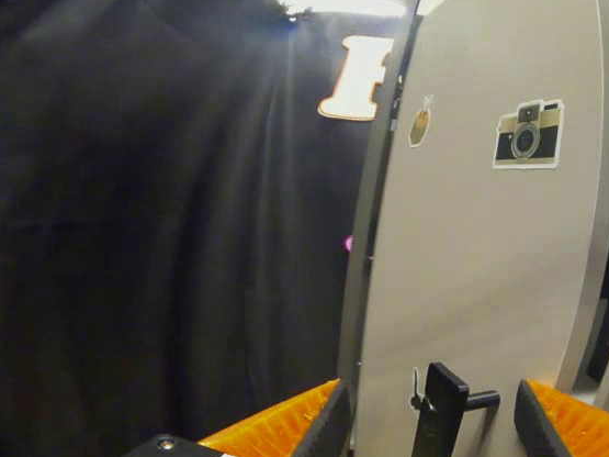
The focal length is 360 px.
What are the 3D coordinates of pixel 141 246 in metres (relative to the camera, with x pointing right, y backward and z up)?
(-0.357, -0.692, -0.040)

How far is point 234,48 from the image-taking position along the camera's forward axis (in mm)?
812

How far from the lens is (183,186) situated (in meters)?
0.798

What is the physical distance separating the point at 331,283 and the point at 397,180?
0.736 metres

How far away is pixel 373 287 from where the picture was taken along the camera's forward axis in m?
0.331

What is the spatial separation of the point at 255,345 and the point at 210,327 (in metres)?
0.175

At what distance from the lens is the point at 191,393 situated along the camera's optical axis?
0.849 m

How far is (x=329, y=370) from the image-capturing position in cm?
100.2

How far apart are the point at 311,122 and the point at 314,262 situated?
463mm

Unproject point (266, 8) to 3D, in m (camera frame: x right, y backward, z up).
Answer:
(-0.188, -0.858, 0.718)

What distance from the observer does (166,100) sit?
668 millimetres

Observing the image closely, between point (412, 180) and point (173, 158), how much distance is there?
62.5 cm

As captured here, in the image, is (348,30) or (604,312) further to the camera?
(348,30)

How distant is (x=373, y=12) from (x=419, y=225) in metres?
1.078

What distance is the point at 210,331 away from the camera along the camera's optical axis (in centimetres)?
90.2

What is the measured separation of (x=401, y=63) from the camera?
330 mm

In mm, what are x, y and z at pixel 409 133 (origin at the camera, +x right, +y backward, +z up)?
(91, -296, 98)

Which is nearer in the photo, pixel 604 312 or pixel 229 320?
pixel 604 312

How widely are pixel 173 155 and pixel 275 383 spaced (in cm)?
78.8

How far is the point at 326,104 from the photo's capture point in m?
1.003
